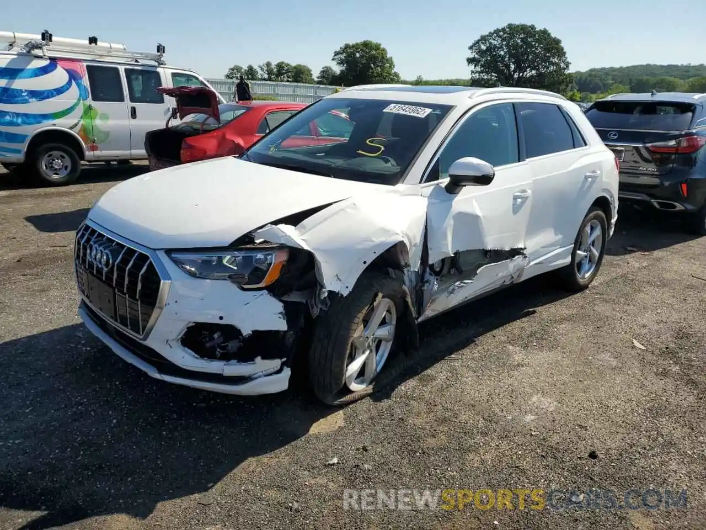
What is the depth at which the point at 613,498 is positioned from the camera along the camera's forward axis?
110 inches

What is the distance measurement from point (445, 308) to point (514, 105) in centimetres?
175

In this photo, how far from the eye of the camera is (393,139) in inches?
153

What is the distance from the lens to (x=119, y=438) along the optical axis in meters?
3.00

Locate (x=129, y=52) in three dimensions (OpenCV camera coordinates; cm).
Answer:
(-387, -367, 1015)

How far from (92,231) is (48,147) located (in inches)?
273

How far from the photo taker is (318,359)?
307 cm

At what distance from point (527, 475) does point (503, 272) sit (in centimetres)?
170

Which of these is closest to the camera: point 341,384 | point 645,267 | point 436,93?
point 341,384

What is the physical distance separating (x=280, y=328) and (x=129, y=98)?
27.8 ft

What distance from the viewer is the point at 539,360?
4.18 meters

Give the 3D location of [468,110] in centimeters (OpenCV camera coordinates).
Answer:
(79, -105, 401)

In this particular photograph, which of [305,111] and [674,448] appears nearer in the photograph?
[674,448]

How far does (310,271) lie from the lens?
2.99 m

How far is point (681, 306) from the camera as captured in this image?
536cm

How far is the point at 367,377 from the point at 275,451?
0.76 m

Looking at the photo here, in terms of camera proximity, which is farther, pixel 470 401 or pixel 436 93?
pixel 436 93

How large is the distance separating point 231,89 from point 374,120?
20.2 metres

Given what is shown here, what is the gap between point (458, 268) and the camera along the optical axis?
3.85 m

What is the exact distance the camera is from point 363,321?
329cm

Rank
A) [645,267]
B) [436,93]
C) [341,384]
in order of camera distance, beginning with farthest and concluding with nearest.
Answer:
[645,267]
[436,93]
[341,384]

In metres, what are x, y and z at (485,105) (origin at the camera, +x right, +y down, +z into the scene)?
(0.95, -1.13, 4.18)

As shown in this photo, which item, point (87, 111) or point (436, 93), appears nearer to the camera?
point (436, 93)
